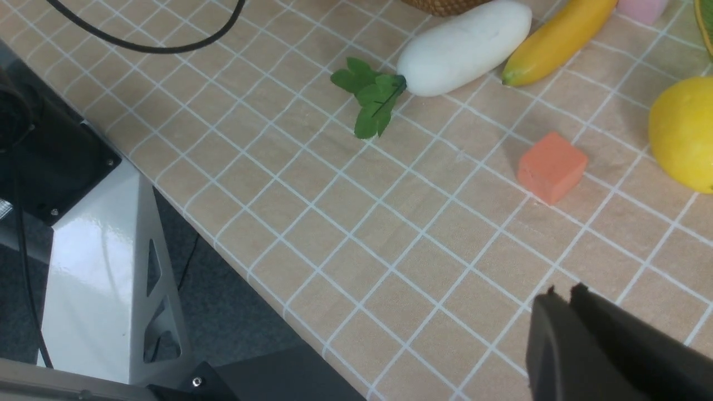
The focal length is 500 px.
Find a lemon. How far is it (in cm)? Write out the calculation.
Position in the image: (682, 133)
Opposite edges: (680, 81), (680, 182)
Size in the image = 182 - 81 = 101 px
Real size: about 7.4 cm
Depth = focal length * real size / size in the image = 500 * 7.4 / 101 = 36.6 cm
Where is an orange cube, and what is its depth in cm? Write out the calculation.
Position in the image: (552, 167)
Opposite edges: (531, 192), (570, 143)
Size in the image = sqrt((570 - 531)^2 + (192 - 143)^2) = 63 px
Real size: about 4.7 cm
Depth = focal length * real size / size in the image = 500 * 4.7 / 63 = 37.3 cm
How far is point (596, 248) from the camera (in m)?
0.383
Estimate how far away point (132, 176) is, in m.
0.516
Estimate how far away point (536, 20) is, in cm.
48.6
